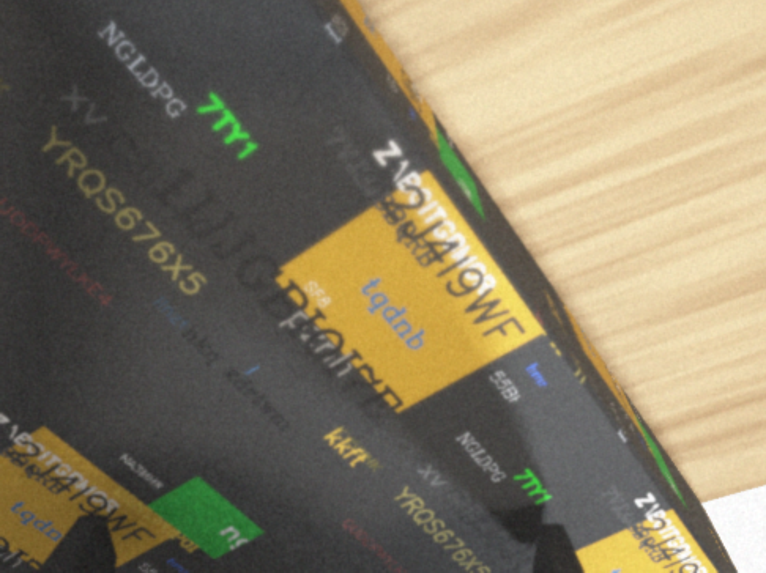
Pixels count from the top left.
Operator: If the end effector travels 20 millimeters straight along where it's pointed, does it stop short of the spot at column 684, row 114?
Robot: yes
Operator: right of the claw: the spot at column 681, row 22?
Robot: yes
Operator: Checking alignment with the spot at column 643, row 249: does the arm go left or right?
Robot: right
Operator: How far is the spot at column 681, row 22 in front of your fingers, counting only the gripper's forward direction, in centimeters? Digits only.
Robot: 3.8
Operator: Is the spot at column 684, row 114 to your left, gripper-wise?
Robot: no
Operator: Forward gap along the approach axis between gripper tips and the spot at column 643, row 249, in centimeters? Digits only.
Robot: 3.8
